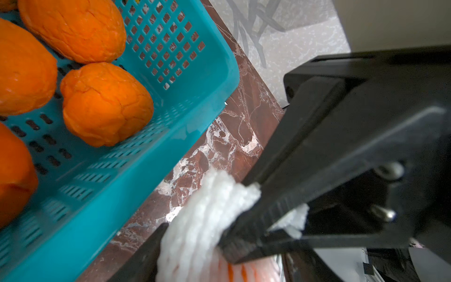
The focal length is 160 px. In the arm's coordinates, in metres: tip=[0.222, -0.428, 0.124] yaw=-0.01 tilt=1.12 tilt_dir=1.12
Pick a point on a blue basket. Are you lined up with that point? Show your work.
Blue basket: at (75, 233)
Where the gripper would land if it went straight down: (224, 229)
Gap right in the picture ~ -0.068 m
Gap up in the picture ~ -0.001 m
Picture right, in the arm's axes = (cos(yaw), sin(yaw)) = (cos(-0.01), sin(-0.01)) = (1.000, -0.010)
Picture up, in the arm's axes = (-sin(yaw), cos(yaw)) = (0.010, 1.000)
Move = gap right * picture right + gap up * picture up = -0.068 * (1.000, -0.010) + (-0.001) * (0.010, 1.000) = (-0.068, 0.000) m
Target = tip + move = (0.222, -0.428) + (-0.068, 0.000) = (0.154, -0.428) m
Distance to move = sqrt((-0.068)**2 + 0.000**2) = 0.068 m
Lined up (within 0.02 m)? 0.068 >= 0.02, so no
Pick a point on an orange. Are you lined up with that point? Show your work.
Orange: at (108, 103)
Where the gripper would land if it went straight down: (224, 229)
Gap right in the picture ~ -0.075 m
Gap up in the picture ~ 0.077 m
Picture right, in the arm's axes = (cos(yaw), sin(yaw)) = (cos(-0.01), sin(-0.01)) = (1.000, -0.010)
Picture up, in the arm's axes = (-sin(yaw), cos(yaw)) = (0.010, 1.000)
Move = gap right * picture right + gap up * picture up = -0.075 * (1.000, -0.010) + 0.077 * (0.010, 1.000) = (-0.074, 0.078) m
Target = tip + move = (0.222, -0.428) + (-0.074, 0.078) = (0.148, -0.350) m
Distance to move = sqrt((-0.074)**2 + 0.078**2) = 0.108 m
Lined up (within 0.02 m)? 0.108 >= 0.02, so no
